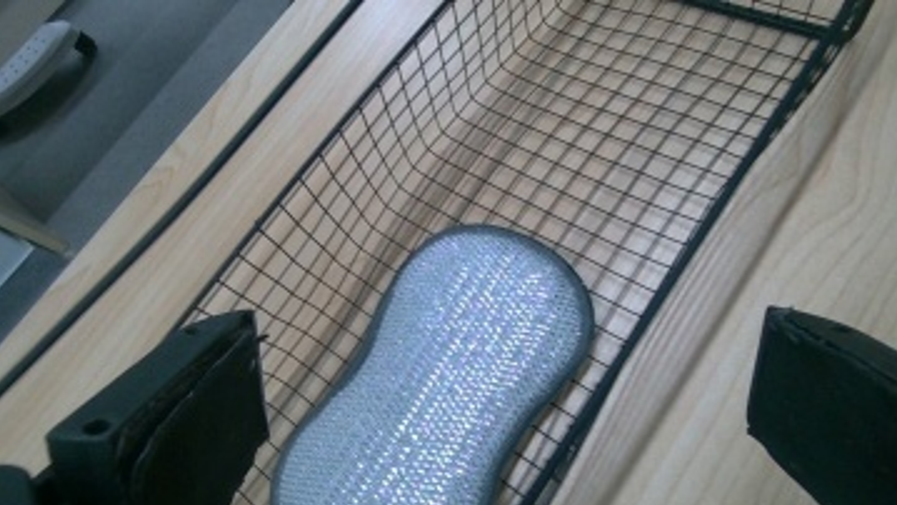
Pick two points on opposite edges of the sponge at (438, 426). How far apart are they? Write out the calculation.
True size ≈ 7.8 cm
Edges: (347, 375), (502, 462)
Size in pixels = √((502 - 347)² + (462 - 375)²) = 178 px
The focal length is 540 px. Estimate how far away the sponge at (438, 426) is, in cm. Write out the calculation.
Depth = focal length · true size / size in pixels = 540 · 7.8 / 178 = 23.7 cm
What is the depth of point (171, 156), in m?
0.364
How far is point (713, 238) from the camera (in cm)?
24.4
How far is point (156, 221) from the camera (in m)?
0.352
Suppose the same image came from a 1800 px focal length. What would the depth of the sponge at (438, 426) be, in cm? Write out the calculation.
Depth = focal length · true size / size in pixels = 1800 · 7.8 / 178 = 78.9 cm
